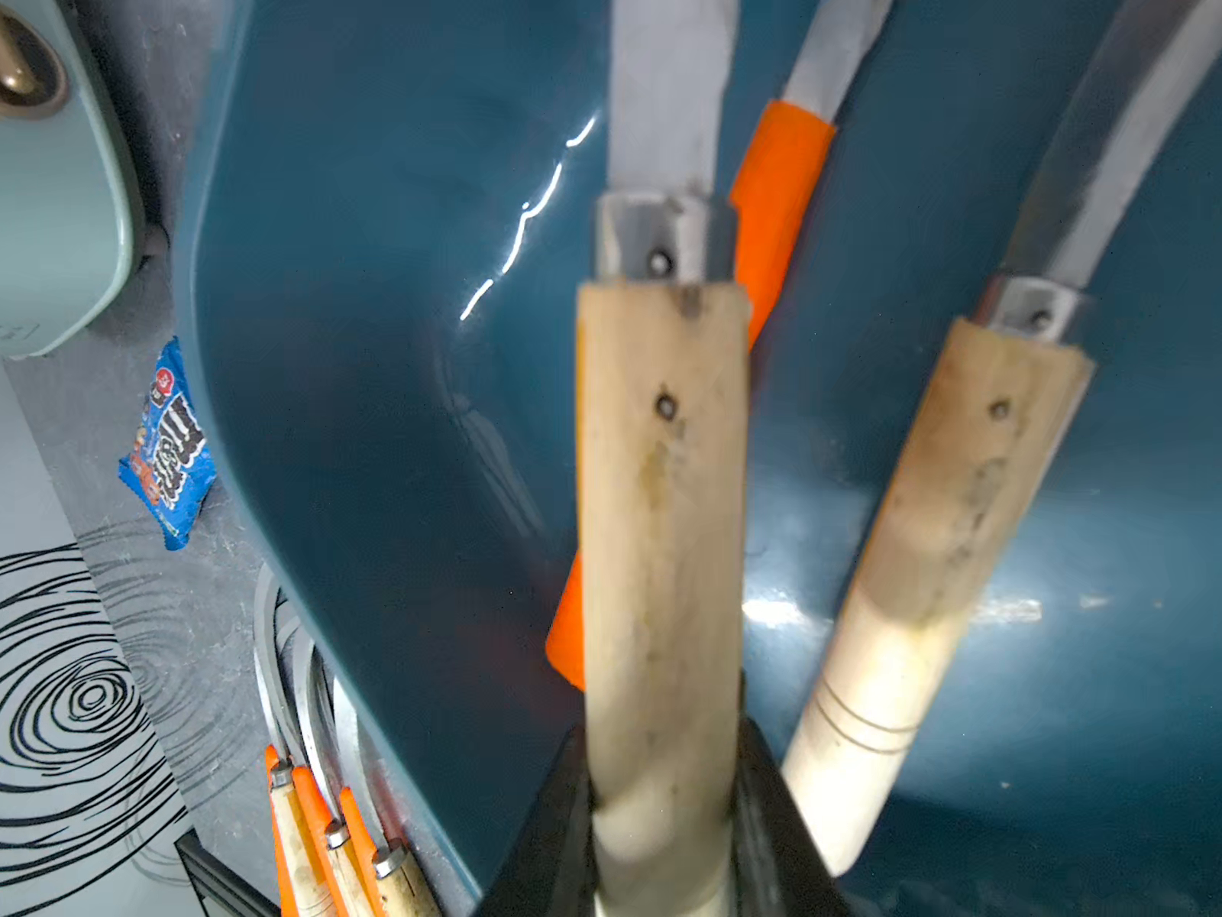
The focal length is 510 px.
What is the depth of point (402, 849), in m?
0.299
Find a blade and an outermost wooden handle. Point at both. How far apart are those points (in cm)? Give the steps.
Blade: at (1166, 40), depth ≈ 7.3 cm
Outermost wooden handle: at (1008, 387), depth ≈ 8.5 cm
Gap in the image plane ≈ 4.6 cm
Depth gap = 8.5 − 7.3 = 1.2 cm
Distance = √(gap in the image plane² + depth gap²) = √(4.6² + 1.2²) = 4.8 cm
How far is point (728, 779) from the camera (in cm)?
7.0
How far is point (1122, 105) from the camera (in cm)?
7.6
